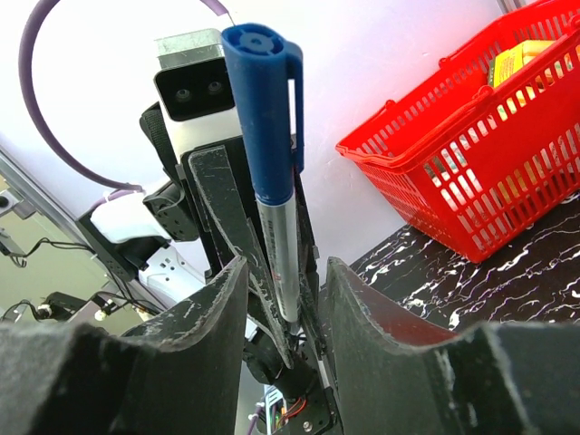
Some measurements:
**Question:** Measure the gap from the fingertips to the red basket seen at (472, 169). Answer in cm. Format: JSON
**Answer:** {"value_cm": 44.0}

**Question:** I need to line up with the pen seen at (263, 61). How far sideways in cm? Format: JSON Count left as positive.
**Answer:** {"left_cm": 0.4}

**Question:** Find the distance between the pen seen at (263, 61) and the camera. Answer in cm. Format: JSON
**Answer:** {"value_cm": 6.4}

